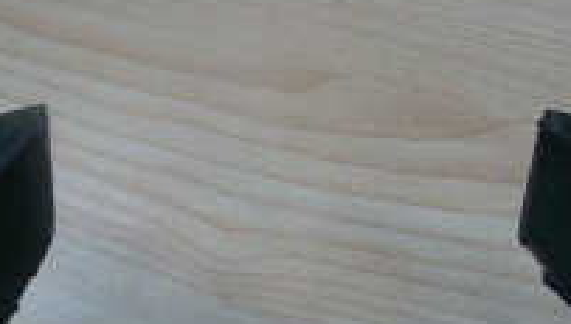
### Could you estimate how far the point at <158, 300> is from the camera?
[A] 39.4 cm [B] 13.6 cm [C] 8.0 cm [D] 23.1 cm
[B] 13.6 cm

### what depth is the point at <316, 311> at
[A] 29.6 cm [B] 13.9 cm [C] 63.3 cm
[B] 13.9 cm

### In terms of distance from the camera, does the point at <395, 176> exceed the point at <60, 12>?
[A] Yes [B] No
[B] No

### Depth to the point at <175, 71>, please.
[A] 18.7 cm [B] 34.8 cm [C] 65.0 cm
[A] 18.7 cm

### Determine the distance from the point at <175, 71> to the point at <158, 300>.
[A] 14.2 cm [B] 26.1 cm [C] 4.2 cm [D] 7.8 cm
[D] 7.8 cm

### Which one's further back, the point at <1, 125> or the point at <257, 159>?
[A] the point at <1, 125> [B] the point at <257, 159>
[B] the point at <257, 159>

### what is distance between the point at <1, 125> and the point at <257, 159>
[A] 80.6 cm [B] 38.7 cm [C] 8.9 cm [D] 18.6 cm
[C] 8.9 cm

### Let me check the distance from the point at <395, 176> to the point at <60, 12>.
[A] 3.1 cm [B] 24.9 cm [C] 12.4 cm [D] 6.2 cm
[C] 12.4 cm

